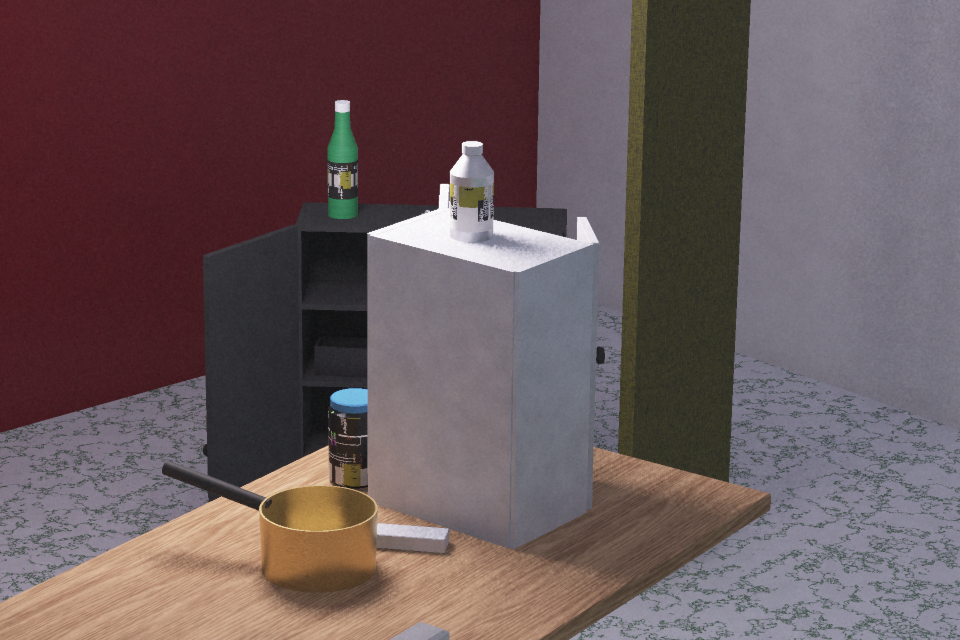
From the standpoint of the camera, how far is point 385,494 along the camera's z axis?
4.076m

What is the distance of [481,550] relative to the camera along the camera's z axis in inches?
154.89

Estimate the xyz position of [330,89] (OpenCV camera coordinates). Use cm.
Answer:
(-38.4, -59.3, 687.0)

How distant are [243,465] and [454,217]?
4.825ft

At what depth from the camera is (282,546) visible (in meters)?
3.779

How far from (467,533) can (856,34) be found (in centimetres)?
286.8

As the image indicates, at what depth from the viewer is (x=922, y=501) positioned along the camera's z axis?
239.97 inches

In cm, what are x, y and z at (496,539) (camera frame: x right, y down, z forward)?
(2.4, 32.5, 395.3)

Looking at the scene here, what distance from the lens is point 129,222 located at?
21.443 ft

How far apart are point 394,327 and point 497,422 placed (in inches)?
8.75

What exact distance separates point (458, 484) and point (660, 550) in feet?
1.033

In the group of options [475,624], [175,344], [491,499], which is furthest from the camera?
[175,344]

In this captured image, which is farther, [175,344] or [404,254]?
[175,344]

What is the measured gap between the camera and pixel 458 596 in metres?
3.782

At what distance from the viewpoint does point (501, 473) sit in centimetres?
391.3

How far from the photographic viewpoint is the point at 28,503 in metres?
6.021

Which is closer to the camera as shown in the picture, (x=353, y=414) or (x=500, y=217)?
(x=353, y=414)
